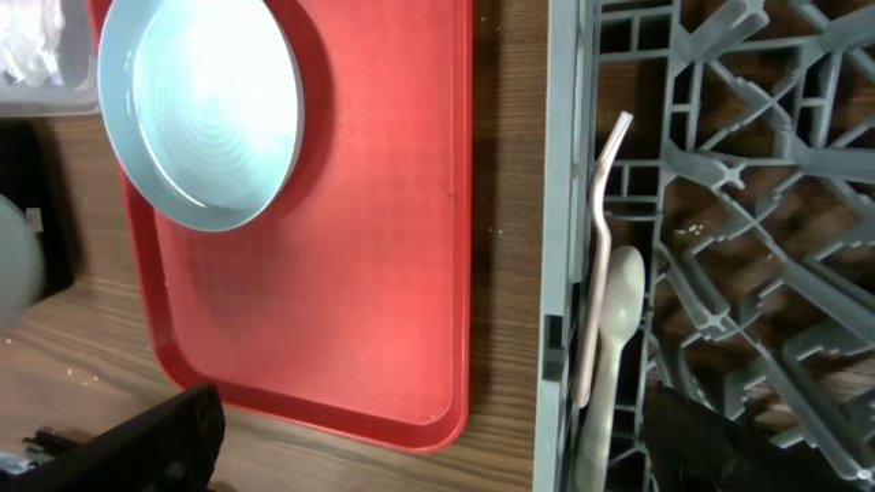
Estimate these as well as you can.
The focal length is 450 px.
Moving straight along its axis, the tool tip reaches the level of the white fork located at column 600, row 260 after 12.2 centimetres.
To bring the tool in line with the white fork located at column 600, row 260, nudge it right.
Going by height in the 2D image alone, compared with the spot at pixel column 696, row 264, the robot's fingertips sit lower.
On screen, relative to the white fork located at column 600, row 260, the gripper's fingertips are lower.
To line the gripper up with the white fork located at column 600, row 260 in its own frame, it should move 8.1 centimetres to the right and 2.5 centimetres down.
